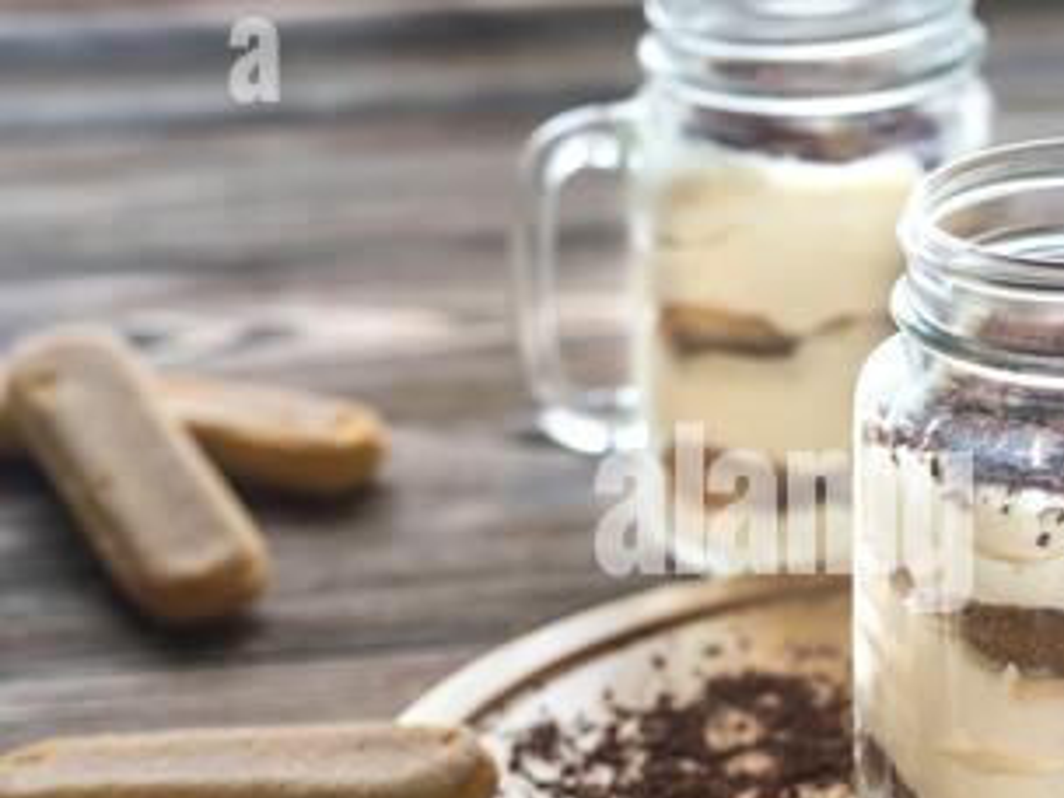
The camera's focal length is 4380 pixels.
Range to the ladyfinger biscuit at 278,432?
Approx. 88.5 cm
